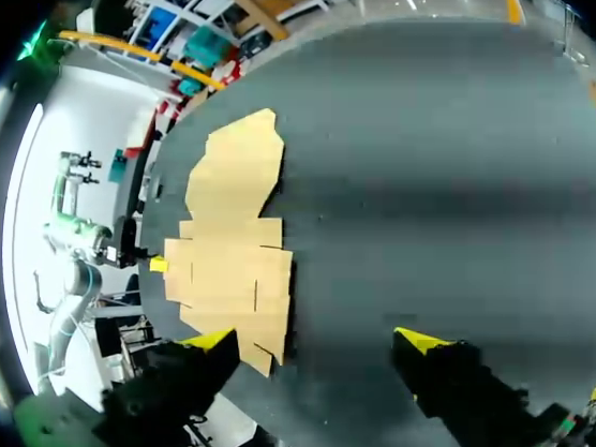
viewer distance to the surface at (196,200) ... 42.6 centimetres
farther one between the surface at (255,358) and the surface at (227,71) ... the surface at (227,71)
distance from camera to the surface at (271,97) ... 34.9 centimetres
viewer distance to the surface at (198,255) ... 38.7 centimetres
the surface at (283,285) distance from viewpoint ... 26.5 centimetres
